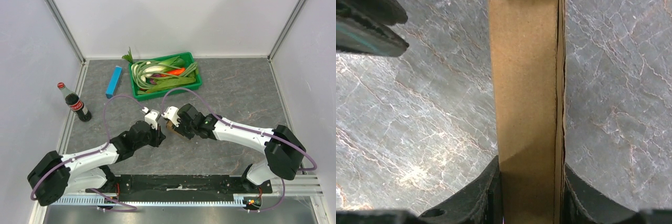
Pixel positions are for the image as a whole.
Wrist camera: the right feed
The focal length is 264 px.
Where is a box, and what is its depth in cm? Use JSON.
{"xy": [527, 89], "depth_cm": 9.7}
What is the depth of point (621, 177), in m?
0.237
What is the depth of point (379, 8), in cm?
11.0
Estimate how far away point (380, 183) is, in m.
0.208
